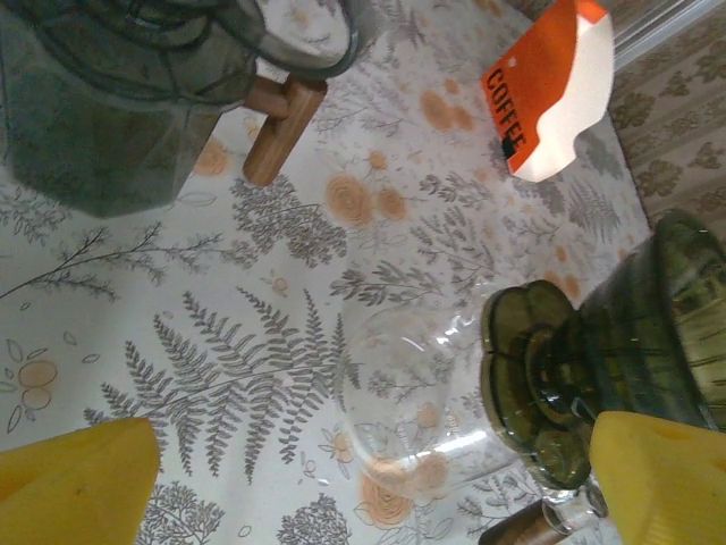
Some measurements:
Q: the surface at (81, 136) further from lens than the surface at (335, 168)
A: no
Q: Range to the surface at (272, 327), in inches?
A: ~10.1 inches
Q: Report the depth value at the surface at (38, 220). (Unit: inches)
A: ~7.9 inches
